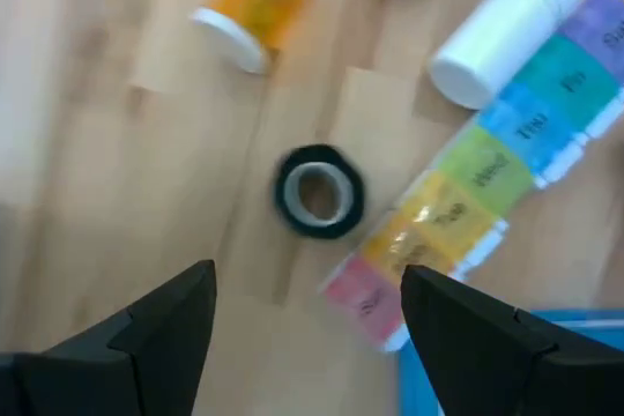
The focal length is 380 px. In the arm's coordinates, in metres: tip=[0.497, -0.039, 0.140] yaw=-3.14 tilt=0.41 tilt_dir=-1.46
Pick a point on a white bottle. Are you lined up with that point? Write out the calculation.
White bottle: at (491, 46)
Spot straight below the gripper: (301, 252)
Offset right in the picture ≈ 0.108 m
Offset up in the picture ≈ 0.118 m
Picture right, in the arm's axes = (cos(yaw), sin(yaw)) = (cos(-3.14), sin(-3.14)) = (-1.000, -0.002)
Picture up, in the arm's axes = (-sin(yaw), cos(yaw)) = (0.002, -1.000)
Move = offset right * picture right + offset up * picture up = 0.108 * (-1.000, -0.002) + 0.118 * (0.002, -1.000) = (-0.108, -0.118) m
Goal = tip + move = (0.497, -0.039) + (-0.108, -0.118) = (0.389, -0.157) m
Distance to move = sqrt((-0.108)^2 + (-0.118)^2) = 0.160 m
Lined up (within 0.02 m)? 0.160 >= 0.02, so no
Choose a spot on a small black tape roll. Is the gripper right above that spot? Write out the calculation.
Small black tape roll: at (320, 190)
Spot straight below the gripper: (301, 252)
Offset right in the picture ≈ 0.013 m
Offset up in the picture ≈ 0.042 m
Picture right, in the arm's axes = (cos(yaw), sin(yaw)) = (cos(-3.14), sin(-3.14)) = (-1.000, -0.002)
Picture up, in the arm's axes = (-sin(yaw), cos(yaw)) = (0.002, -1.000)
Move = offset right * picture right + offset up * picture up = 0.013 * (-1.000, -0.002) + 0.042 * (0.002, -1.000) = (-0.013, -0.042) m
Goal = tip + move = (0.497, -0.039) + (-0.013, -0.042) = (0.484, -0.081) m
Distance to move = sqrt((-0.013)^2 + (-0.042)^2) = 0.044 m
Lined up (within 0.02 m)? 0.044 >= 0.02, so no
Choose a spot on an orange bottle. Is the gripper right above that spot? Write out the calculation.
Orange bottle: at (247, 23)
Spot straight below the gripper: (301, 252)
Offset right in the picture ≈ -0.030 m
Offset up in the picture ≈ 0.133 m
Picture right, in the arm's axes = (cos(yaw), sin(yaw)) = (cos(-3.14), sin(-3.14)) = (-1.000, -0.002)
Picture up, in the arm's axes = (-sin(yaw), cos(yaw)) = (0.002, -1.000)
Move = offset right * picture right + offset up * picture up = -0.030 * (-1.000, -0.002) + 0.133 * (0.002, -1.000) = (0.030, -0.133) m
Goal = tip + move = (0.497, -0.039) + (0.030, -0.133) = (0.527, -0.172) m
Distance to move = sqrt(0.030^2 + (-0.133)^2) = 0.136 m
Lined up (within 0.02 m)? 0.136 >= 0.02, so no
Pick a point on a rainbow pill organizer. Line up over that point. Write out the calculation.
Rainbow pill organizer: at (469, 184)
Spot straight below the gripper: (301, 252)
Offset right in the picture ≈ 0.099 m
Offset up in the picture ≈ 0.041 m
Picture right, in the arm's axes = (cos(yaw), sin(yaw)) = (cos(-3.14), sin(-3.14)) = (-1.000, -0.002)
Picture up, in the arm's axes = (-sin(yaw), cos(yaw)) = (0.002, -1.000)
Move = offset right * picture right + offset up * picture up = 0.099 * (-1.000, -0.002) + 0.041 * (0.002, -1.000) = (-0.099, -0.041) m
Goal = tip + move = (0.497, -0.039) + (-0.099, -0.041) = (0.398, -0.080) m
Distance to move = sqrt((-0.099)^2 + (-0.041)^2) = 0.107 m
Lined up before the move (within 0.02 m)? 0.107 >= 0.02, so no
